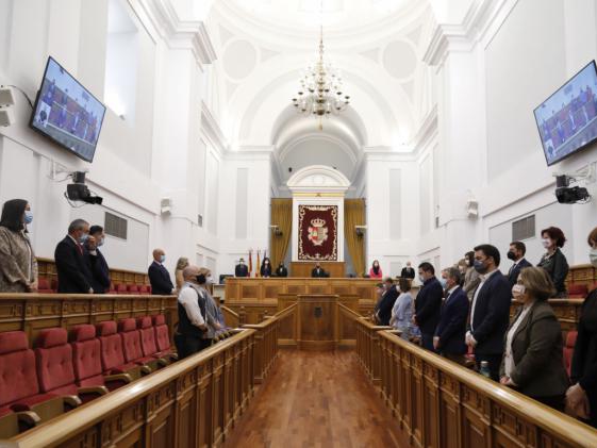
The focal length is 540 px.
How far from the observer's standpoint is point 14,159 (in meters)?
5.73

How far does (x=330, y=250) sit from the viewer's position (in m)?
18.6

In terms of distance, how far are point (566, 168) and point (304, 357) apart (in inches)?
190

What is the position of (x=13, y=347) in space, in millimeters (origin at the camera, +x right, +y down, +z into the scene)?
(-1545, 669, 2922)

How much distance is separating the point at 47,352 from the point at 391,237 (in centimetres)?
1502

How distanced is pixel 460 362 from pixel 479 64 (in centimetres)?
823

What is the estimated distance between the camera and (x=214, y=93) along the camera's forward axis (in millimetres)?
16320

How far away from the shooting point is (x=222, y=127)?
17.4 meters

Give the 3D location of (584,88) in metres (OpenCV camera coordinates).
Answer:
(3.19, -1.51, 5.96)

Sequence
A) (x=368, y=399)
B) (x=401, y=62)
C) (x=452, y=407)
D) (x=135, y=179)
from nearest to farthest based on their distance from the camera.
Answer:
(x=452, y=407)
(x=368, y=399)
(x=135, y=179)
(x=401, y=62)

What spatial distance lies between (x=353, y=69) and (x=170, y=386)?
16.7 metres

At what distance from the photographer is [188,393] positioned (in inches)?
110

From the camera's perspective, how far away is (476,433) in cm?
237

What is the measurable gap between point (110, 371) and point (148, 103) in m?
7.35

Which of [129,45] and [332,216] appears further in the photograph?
[332,216]

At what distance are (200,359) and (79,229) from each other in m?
2.15

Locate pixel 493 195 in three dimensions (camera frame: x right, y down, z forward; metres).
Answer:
(3.52, -0.52, 9.67)

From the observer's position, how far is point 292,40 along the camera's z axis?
17565 mm

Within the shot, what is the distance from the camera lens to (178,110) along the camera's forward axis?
10.9 meters

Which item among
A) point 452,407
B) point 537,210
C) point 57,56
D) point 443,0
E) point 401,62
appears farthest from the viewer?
point 401,62

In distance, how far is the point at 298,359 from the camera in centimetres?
852

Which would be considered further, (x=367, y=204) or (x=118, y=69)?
(x=367, y=204)

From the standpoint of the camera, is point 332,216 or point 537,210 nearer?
point 537,210
